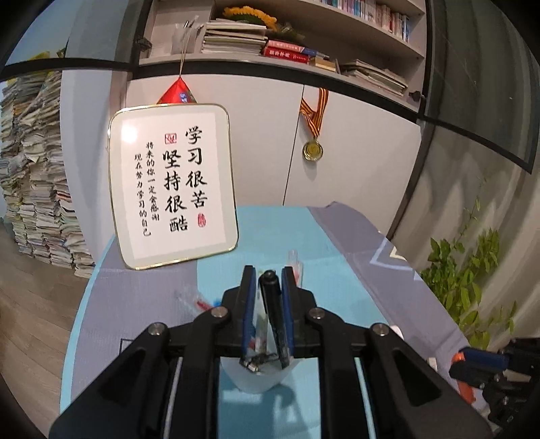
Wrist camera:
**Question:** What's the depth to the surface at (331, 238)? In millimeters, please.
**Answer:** 410 mm.

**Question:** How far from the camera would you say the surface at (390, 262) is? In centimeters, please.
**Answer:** I'd estimate 36.2 cm.

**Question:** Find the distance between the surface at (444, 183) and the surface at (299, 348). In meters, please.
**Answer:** The distance is about 0.915 m.

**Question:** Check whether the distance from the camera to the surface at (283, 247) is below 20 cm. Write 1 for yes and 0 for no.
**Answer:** 0

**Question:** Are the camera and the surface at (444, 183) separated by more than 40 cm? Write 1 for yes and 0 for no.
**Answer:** 1

